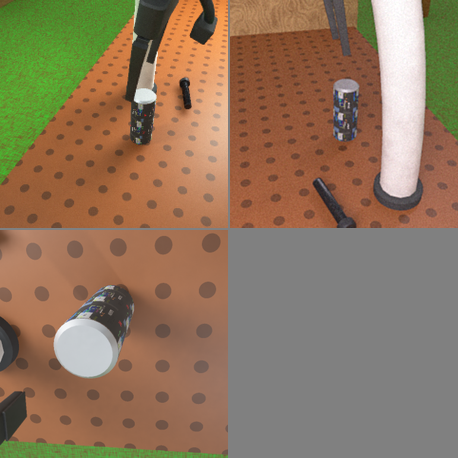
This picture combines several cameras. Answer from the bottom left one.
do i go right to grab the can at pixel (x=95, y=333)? no
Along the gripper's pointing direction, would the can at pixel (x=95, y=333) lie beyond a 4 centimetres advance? yes
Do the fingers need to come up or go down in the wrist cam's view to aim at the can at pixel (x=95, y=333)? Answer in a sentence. Shift up, then it points at the can at pixel (x=95, y=333).
